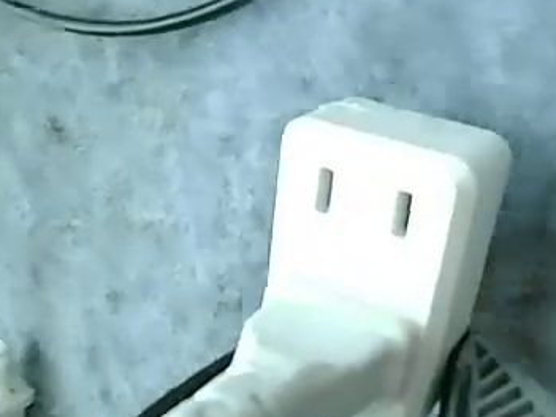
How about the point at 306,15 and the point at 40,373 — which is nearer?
the point at 306,15

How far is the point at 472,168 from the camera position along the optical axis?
105mm

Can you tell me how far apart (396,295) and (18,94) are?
0.367 ft

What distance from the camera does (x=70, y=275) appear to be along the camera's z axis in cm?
18.3

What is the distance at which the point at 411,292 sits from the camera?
11.0 centimetres

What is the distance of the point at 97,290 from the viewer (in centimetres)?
18.1

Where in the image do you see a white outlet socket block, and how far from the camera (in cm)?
[385,238], 11.1 cm

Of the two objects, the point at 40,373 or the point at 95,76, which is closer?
the point at 95,76

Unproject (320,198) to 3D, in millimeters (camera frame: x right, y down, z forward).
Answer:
(7, -2, 116)

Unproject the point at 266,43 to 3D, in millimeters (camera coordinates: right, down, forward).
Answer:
(-2, -34, 151)

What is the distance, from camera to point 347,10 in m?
0.144

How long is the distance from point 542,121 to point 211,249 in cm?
7.7

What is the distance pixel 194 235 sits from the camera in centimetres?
16.7

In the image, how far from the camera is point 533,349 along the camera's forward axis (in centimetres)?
14.2

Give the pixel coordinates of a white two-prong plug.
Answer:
(295, 392)

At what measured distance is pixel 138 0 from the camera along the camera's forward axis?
0.161 meters

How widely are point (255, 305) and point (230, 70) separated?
53 millimetres

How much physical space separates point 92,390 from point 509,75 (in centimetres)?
12.9

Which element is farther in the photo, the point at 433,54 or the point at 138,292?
the point at 138,292
